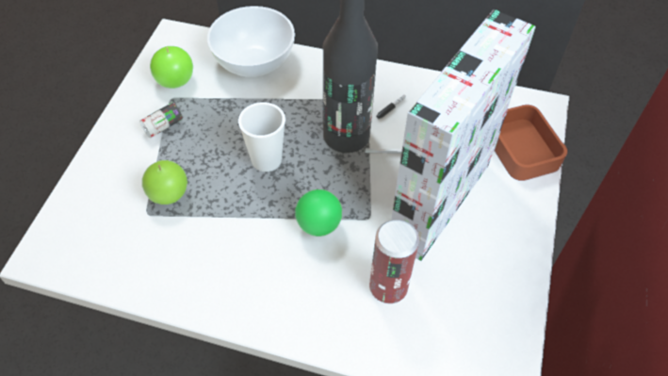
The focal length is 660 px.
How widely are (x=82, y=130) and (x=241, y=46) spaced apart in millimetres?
1217

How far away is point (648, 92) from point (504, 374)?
179.0 centimetres

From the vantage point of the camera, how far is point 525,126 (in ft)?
3.518

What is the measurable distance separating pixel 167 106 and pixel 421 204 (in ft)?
1.513

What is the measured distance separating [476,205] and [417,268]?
0.141 meters

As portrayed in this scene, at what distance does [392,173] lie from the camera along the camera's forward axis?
1018mm

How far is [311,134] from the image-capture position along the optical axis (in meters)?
1.059

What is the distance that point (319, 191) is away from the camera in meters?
0.916

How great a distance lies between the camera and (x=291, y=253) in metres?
0.933

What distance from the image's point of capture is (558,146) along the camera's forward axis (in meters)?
1.020

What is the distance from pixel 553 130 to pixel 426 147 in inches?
14.51

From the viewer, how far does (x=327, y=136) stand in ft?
3.372

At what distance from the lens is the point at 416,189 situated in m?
0.813

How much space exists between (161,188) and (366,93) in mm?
322

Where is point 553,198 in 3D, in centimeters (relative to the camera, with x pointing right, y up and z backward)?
(32.6, -1.6, -99.5)

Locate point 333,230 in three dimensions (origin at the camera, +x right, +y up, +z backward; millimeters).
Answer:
(-1, -59, -920)

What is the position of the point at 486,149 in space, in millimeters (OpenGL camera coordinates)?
(215, 54, -937)

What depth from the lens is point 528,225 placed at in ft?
3.168
